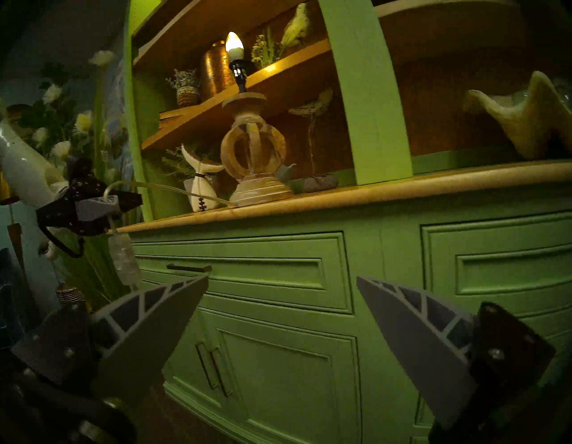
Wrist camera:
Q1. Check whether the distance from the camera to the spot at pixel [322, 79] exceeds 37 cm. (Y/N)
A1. Y

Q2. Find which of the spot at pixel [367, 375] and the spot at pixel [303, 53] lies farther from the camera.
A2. The spot at pixel [303, 53]

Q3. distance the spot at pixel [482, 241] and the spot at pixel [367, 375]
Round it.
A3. 28 cm

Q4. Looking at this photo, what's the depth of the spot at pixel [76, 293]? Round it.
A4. 102 cm

